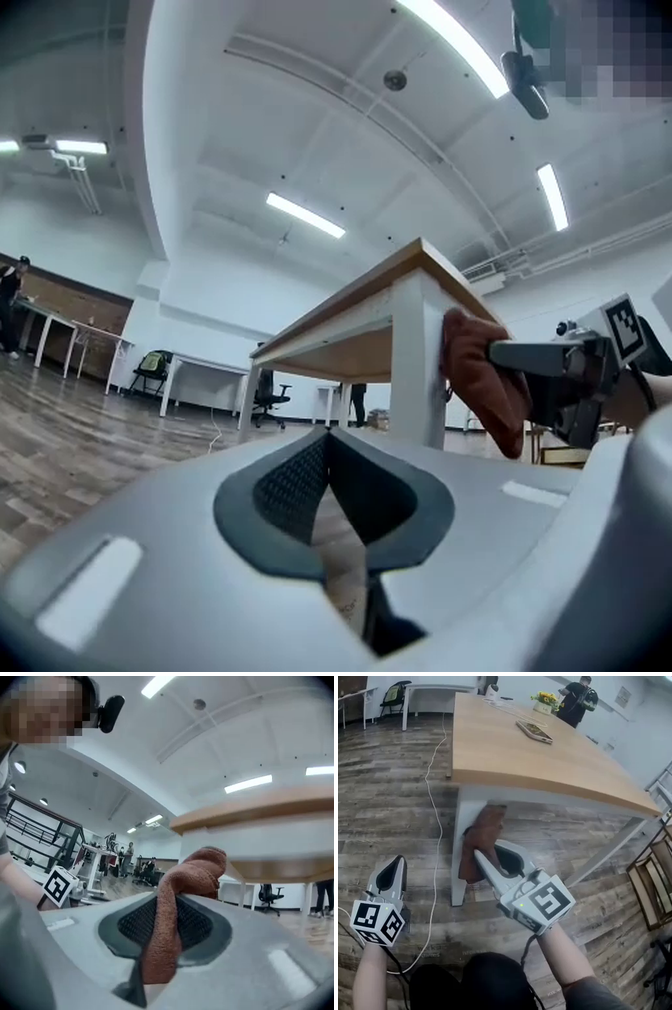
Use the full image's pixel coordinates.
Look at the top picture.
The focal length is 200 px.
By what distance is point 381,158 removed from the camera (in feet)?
6.856

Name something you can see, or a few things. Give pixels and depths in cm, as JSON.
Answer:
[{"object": "leg", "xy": [416, 362], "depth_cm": 21.1}, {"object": "cloth", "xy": [483, 382], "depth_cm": 16.8}]

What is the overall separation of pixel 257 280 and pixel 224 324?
1013mm

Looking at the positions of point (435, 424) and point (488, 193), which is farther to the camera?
point (488, 193)

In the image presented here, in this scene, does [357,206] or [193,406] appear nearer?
[193,406]

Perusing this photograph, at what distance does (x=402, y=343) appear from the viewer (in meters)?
0.236

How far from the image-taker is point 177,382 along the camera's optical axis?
8.175ft

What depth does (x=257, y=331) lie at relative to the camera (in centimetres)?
326.5

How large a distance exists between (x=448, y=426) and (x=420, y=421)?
15.801 ft

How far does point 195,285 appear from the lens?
277.5 centimetres

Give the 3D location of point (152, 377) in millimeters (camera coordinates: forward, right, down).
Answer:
(1957, -2356, 552)

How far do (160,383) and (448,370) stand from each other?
3.528 meters

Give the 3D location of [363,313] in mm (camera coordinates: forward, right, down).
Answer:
(331, 48, -39)

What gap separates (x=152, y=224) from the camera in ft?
5.508

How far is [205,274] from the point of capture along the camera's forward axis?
2.894 metres

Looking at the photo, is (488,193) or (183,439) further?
(488,193)

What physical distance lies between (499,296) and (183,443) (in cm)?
562.0

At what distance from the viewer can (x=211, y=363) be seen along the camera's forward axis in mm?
2044
